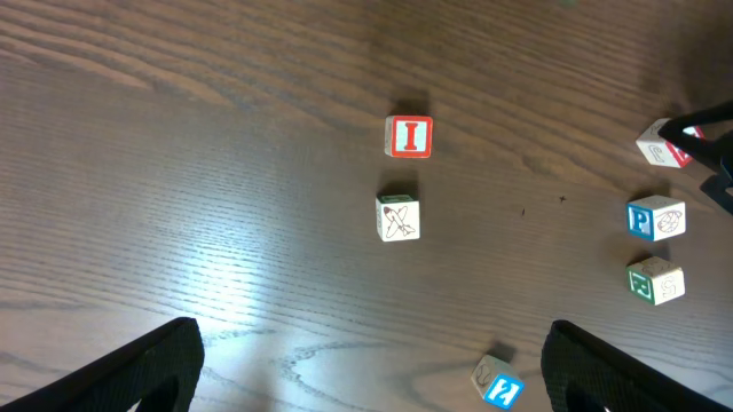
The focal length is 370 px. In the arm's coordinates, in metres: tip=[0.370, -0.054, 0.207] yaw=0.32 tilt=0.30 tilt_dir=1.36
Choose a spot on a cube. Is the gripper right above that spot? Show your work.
Cube: pixel (655, 275)
Spot straight below the gripper: (328, 195)
Error right in the image ≈ 0.290 m
Error up in the image ≈ -0.073 m
Image right, in the arm's axes = (cos(yaw), sin(yaw)) = (cos(0.32), sin(0.32)) = (0.949, 0.315)
Image up, in the arm's axes = (-sin(yaw), cos(yaw)) = (-0.315, 0.949)
Move = error right × image right + error up × image up = 0.290 × (0.949, 0.315) + (-0.073) × (-0.315, 0.949) = (0.298, 0.022) m
New position = tip + move = (0.370, -0.054) + (0.298, 0.022) = (0.668, -0.032) m
Length of the move = √(0.298² + 0.022²) = 0.299 m
Lined up (within 0.02 m)? 0.299 ≥ 0.02, so no
